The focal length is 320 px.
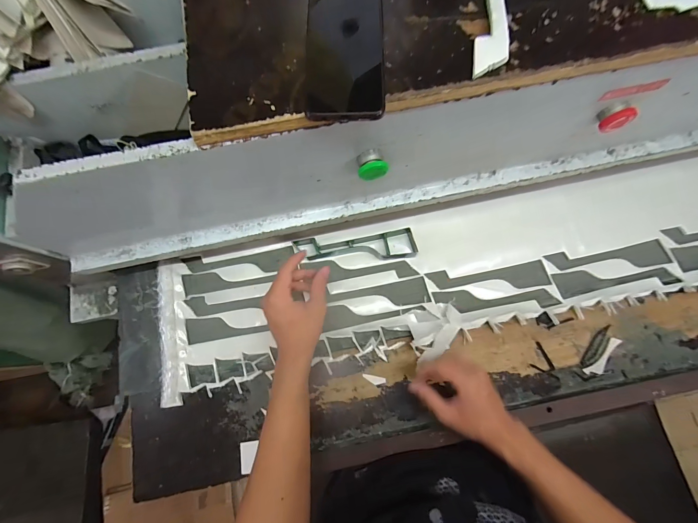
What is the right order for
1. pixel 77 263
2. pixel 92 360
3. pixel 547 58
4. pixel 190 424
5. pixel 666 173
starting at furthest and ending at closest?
1. pixel 92 360
2. pixel 666 173
3. pixel 190 424
4. pixel 77 263
5. pixel 547 58

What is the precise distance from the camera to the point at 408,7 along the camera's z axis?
0.345 m

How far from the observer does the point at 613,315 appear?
1.814 ft

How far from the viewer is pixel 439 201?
53.3 centimetres

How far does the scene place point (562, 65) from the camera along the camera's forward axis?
31.9 cm

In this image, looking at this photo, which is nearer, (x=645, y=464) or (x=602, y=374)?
(x=602, y=374)

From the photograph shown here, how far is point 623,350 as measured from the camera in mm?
543

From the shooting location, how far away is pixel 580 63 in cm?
32.1

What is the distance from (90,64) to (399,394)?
2.046 ft

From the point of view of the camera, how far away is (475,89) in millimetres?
320

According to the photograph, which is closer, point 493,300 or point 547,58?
point 547,58

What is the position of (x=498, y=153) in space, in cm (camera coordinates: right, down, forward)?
(25.2, -18.2, 53.5)

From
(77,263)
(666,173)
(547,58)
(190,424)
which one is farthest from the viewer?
(666,173)

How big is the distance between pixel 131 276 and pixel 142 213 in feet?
0.437

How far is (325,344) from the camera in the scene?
0.552 m

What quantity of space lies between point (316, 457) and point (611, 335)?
0.542 meters

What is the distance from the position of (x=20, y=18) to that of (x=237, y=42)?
0.256m

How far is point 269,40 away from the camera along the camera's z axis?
33.5cm

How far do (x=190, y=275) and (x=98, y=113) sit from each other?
10.91 inches

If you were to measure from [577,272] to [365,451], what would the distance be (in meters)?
0.484

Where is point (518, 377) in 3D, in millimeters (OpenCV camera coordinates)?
(288, 198, 541)

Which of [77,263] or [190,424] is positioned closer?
[77,263]

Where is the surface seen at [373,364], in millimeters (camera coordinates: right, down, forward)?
(43, 177, 546)
